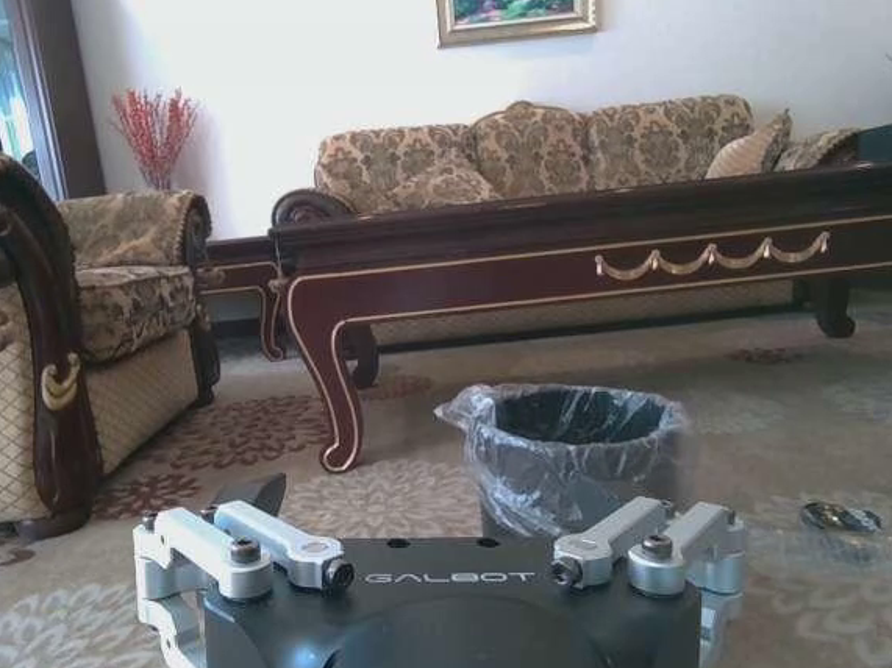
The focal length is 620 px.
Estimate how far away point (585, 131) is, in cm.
289.6
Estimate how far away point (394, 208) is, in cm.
249.9
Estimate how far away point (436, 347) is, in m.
2.431
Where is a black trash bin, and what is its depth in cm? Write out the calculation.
Position in the image: (556, 453)
Edge pixels: (466, 460), (694, 460)
Span in the image = 694 - 466 = 228 px
Physical span ≈ 22.4 cm
Depth = focal length * physical span / span in the image = 620 * 22.4 / 228 = 60.9 cm
